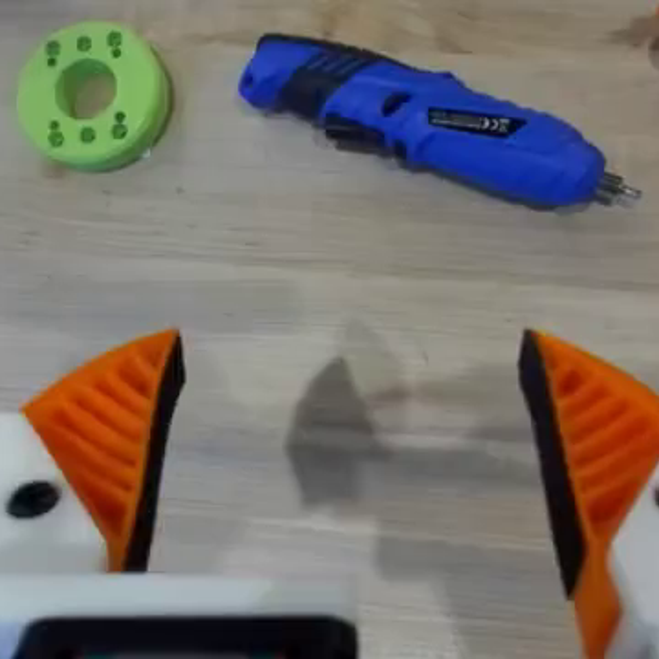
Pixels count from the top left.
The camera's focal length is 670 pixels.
Before I do anything, I need to know how wide the blue screwdriver near (432, 134) is. Use centimetres. Leave out the unit. -> 5.4
Estimate depth: the blue screwdriver near (432, 134). Use centimetres. Leave out the unit. -> 35.5
length the blue screwdriver near (432, 134) please
Use centimetres. Leave out the unit. -> 21.9
